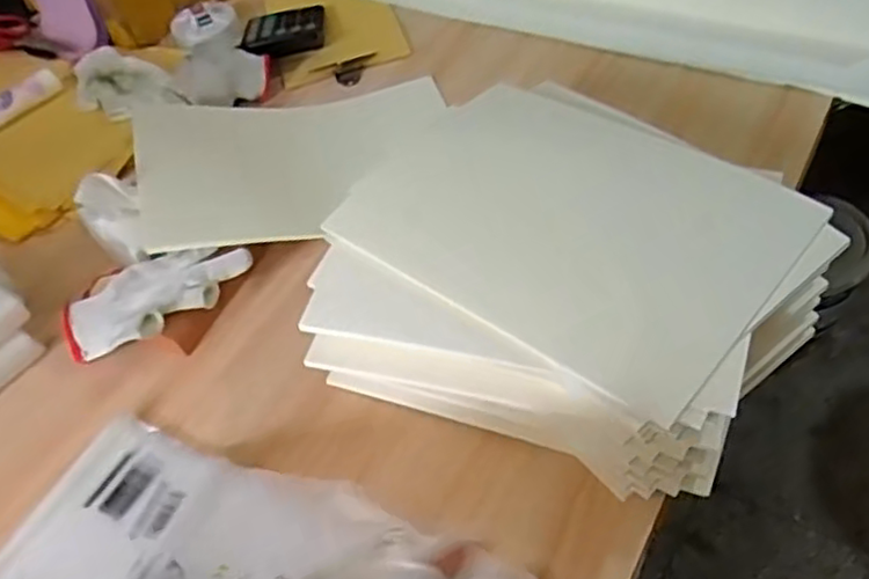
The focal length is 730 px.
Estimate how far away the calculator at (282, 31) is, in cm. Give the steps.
Endpoints: (241, 42), (325, 27)
Physical size ≈ 12.3 cm
Size in the image = √((325 - 241)² + (42 - 27)²) = 85 px
Depth = focal length × physical size / size in the image = 730 × 12.3 / 85 = 105.6 cm
